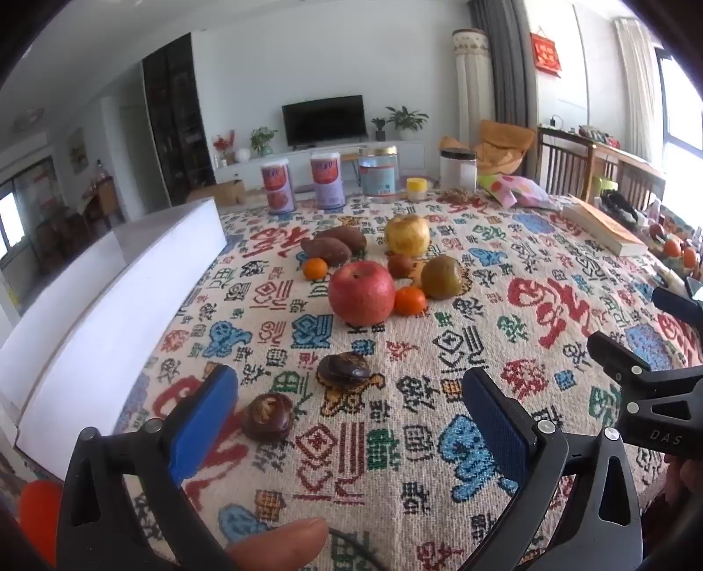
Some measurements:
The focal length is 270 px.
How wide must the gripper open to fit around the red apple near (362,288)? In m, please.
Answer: Somewhere near 0.063 metres.
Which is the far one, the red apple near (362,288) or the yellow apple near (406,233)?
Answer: The yellow apple is the more distant one.
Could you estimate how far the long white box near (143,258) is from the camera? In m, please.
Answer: Depth: 0.256 metres.
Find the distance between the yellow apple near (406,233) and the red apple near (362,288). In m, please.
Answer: 0.140 metres
